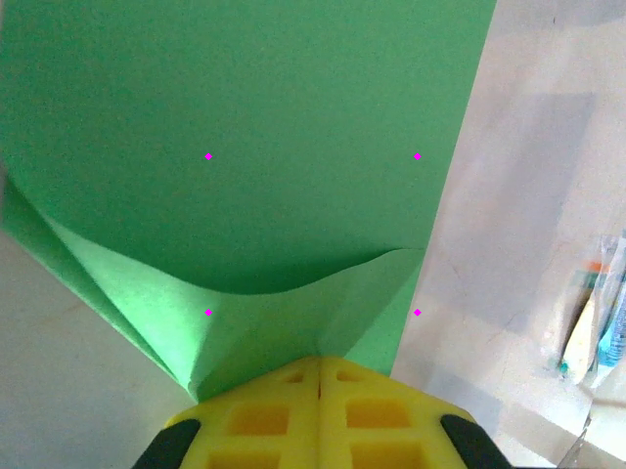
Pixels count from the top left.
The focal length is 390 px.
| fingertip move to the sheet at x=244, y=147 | 1 inch left; 2 inches up; 0 inches back |
